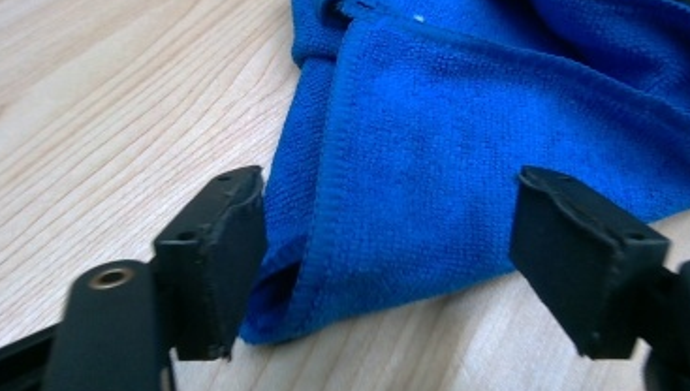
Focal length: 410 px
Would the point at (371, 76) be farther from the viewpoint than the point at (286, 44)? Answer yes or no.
No.

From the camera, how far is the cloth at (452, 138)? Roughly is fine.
13 centimeters.

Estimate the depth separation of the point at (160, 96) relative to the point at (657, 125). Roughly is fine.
3 centimeters.

